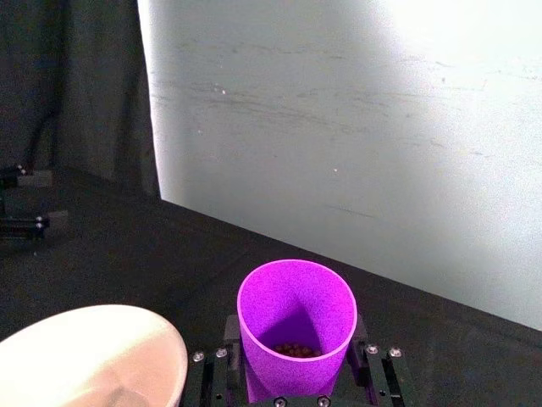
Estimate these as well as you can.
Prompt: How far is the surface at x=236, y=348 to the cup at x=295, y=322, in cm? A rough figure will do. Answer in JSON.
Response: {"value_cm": 4}

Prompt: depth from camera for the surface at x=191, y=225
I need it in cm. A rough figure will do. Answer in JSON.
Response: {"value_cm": 55}

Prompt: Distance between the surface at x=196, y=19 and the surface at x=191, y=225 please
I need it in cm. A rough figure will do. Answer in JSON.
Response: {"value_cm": 56}

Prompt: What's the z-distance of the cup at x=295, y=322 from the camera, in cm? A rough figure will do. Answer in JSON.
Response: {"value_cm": 17}

